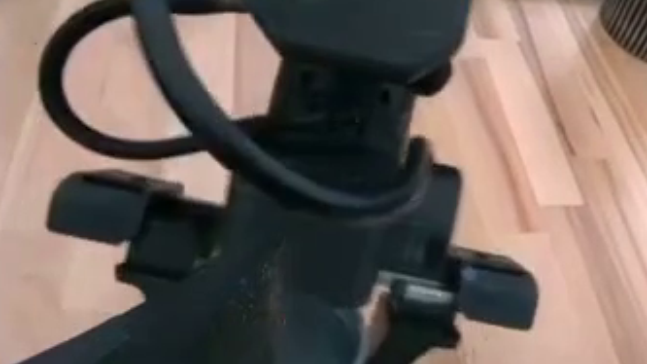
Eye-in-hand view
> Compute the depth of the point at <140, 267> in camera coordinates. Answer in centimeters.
The point at <140, 267> sits about 23.8 centimeters away.
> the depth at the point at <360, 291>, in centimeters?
Somewhere near 20.1 centimeters.
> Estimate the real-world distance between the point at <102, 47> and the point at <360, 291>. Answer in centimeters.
I'd say 40.9 centimeters.
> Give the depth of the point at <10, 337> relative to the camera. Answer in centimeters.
It's 38.0 centimeters away.
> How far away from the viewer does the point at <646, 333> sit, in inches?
About 16.3 inches from the camera.
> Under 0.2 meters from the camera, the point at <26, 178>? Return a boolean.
False
